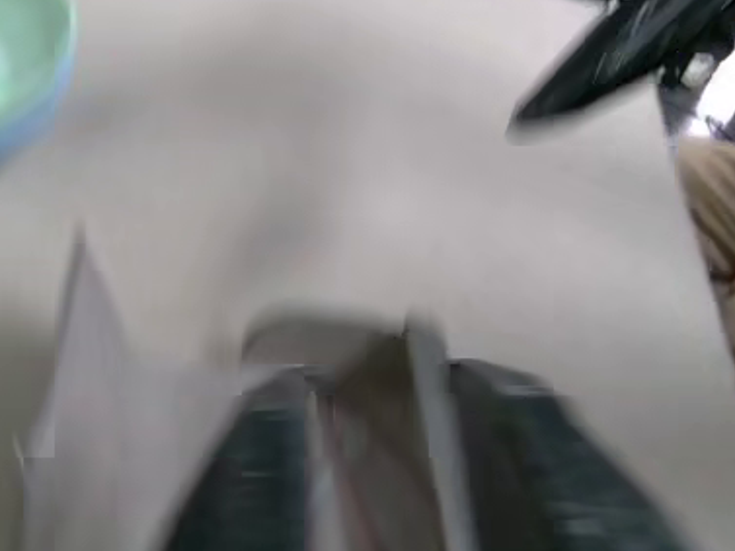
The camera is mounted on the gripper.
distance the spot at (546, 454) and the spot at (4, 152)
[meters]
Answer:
roughly 0.223 m
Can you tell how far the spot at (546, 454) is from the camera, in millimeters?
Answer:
74 mm.
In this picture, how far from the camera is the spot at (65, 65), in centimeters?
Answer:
Estimated at 25.2 cm.
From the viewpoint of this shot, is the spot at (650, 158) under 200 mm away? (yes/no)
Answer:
No.
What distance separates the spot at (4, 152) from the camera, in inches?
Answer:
It's about 9.5 in away.
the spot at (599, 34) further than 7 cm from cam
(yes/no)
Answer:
Yes.
